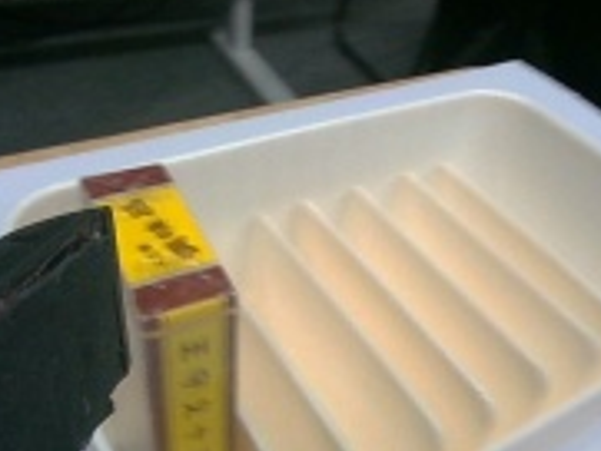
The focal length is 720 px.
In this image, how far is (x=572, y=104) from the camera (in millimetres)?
536

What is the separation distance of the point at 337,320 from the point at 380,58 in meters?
1.814

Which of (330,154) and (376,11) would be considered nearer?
(330,154)

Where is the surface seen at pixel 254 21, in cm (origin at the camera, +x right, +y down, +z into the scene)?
(-12.9, -59.4, 212.6)

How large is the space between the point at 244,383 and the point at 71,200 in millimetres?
88

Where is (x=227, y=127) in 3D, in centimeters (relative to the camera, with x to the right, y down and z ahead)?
(-4.5, -6.3, 47.5)

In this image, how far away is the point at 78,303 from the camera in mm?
79

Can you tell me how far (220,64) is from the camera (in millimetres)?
1893

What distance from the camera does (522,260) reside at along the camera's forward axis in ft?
0.978

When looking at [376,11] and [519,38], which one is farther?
[376,11]

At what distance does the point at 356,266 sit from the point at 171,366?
0.115 m

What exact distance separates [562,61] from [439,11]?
0.991ft

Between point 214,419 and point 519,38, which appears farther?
point 519,38

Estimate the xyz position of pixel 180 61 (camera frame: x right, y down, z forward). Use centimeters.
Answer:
(-29.7, -41.9, 188.7)

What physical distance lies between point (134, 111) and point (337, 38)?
2.201 ft

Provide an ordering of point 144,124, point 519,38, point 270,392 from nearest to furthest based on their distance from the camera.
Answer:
point 270,392 → point 519,38 → point 144,124

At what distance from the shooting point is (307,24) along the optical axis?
7.038 ft

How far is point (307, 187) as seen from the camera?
31.3 centimetres

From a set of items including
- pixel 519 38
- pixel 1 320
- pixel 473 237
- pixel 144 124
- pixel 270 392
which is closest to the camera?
pixel 1 320

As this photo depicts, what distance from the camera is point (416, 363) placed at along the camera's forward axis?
0.834 feet

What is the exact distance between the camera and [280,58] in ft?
6.389

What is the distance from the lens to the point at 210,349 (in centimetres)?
18.5

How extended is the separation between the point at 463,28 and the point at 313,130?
1345 mm
